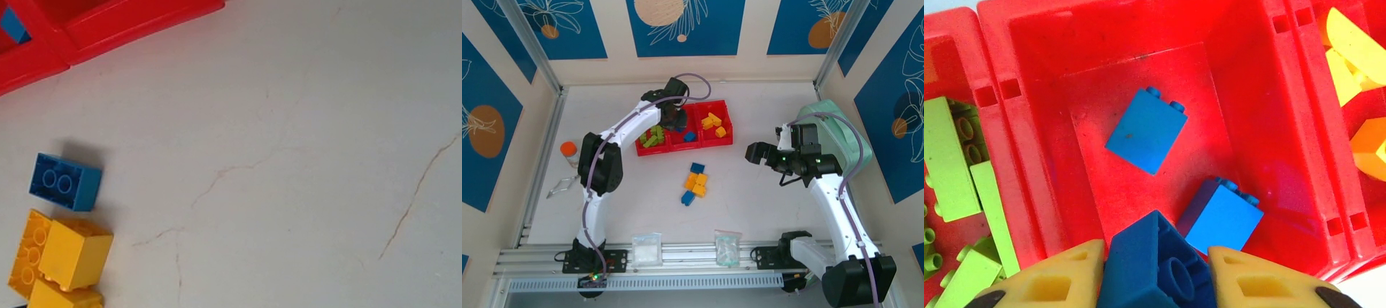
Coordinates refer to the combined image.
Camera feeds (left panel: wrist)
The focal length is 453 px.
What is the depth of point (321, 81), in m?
0.257
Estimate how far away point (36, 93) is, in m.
0.374
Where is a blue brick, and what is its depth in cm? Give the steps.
Pixel: (67, 182)
Edge pixels: (33, 175), (98, 193)
Apparent span = √((98 - 33)² + (193 - 175)²) = 67 px
True span ≈ 5.2 cm
Distance from the camera = focal length · true span / apparent span = 453 · 5.2 / 67 = 35.2 cm
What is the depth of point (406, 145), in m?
0.232
